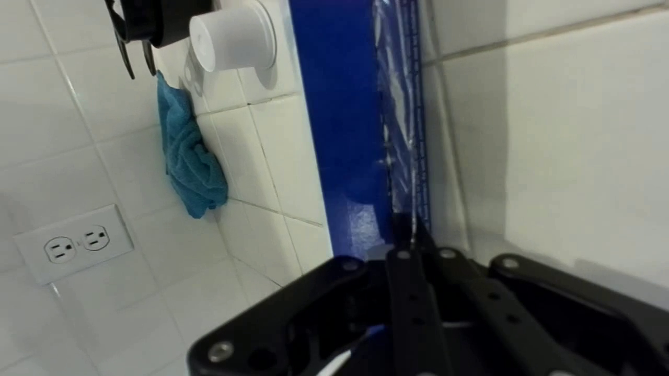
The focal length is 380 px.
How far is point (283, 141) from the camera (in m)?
0.337
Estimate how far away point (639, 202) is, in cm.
13.7
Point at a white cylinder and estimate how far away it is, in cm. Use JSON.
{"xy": [233, 42], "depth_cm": 27.0}
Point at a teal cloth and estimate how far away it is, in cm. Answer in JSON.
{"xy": [194, 167], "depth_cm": 49.5}
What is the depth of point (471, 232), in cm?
20.4
